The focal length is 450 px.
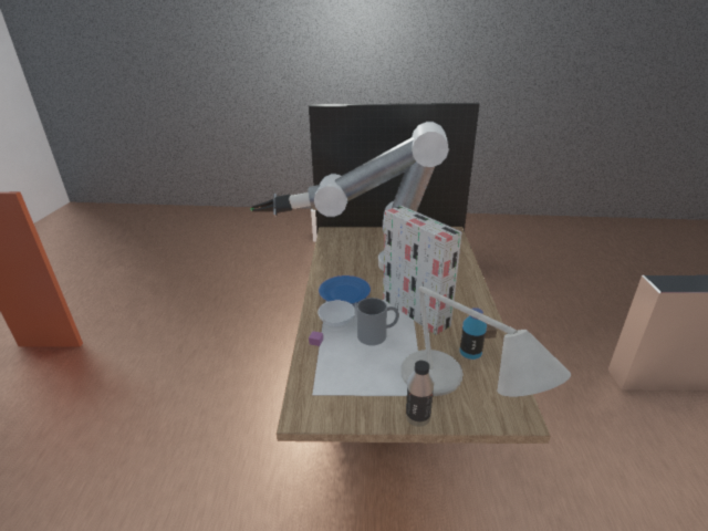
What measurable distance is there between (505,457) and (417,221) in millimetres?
1167

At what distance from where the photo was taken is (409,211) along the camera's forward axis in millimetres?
1211

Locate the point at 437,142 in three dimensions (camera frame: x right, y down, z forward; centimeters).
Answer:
(23.4, -34.5, 126.3)

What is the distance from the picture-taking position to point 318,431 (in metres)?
0.95

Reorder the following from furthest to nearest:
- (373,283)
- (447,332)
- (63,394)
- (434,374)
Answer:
(63,394), (373,283), (447,332), (434,374)

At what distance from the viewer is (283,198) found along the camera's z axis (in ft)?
4.80

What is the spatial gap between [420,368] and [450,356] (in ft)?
0.80

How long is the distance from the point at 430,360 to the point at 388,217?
39.2cm

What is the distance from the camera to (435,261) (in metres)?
1.12

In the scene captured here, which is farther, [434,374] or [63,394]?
[63,394]

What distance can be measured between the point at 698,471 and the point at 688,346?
506mm

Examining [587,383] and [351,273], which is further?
[587,383]

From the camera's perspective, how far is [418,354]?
112.4cm

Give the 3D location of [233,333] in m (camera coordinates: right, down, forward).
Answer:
(-0.663, 0.376, 2.492)

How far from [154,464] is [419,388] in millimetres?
1392

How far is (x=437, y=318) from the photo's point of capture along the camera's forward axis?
46.79 inches

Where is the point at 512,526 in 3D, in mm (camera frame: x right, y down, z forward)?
(549, 901, 1561)

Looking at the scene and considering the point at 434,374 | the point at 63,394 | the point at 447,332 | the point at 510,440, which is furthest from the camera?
the point at 63,394

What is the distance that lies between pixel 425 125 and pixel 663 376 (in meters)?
1.66

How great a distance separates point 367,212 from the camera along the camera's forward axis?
1771 mm

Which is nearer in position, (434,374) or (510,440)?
(510,440)

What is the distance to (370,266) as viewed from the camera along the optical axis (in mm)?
1540

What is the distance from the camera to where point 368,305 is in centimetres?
121.0
